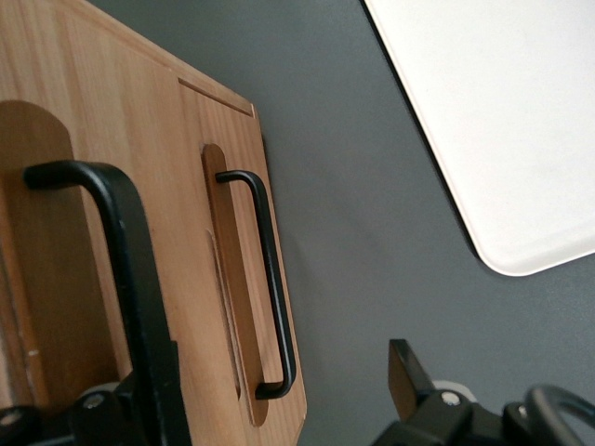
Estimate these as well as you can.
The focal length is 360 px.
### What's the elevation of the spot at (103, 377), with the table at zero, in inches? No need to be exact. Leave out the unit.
10

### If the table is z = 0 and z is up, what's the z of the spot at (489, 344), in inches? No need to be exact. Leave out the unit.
0

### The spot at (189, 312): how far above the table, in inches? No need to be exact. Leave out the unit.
8

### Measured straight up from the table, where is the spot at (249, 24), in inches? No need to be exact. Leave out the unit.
0

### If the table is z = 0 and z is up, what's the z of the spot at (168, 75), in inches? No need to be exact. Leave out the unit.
7

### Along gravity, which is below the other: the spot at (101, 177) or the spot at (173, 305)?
spot at (173, 305)

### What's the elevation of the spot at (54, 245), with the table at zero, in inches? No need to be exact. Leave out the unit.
11

